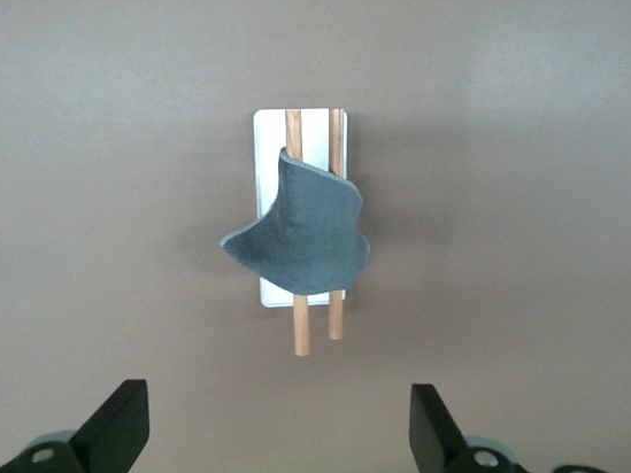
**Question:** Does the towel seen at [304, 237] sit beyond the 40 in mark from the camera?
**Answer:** nope

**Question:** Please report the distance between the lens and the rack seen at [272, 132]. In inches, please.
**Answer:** 20.0

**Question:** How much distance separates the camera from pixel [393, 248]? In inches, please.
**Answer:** 22.5

